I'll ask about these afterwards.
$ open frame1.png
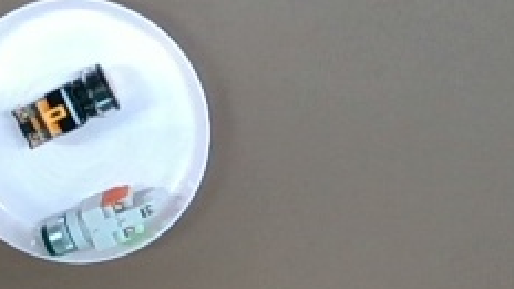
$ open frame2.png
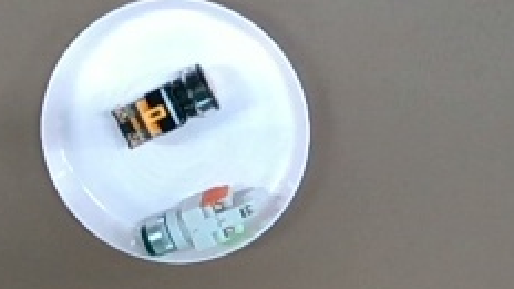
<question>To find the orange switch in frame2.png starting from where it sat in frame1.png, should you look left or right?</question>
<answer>Right.</answer>
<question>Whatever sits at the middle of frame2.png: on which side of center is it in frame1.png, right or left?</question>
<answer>Left.</answer>
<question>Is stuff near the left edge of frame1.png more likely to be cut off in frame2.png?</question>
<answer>No.</answer>
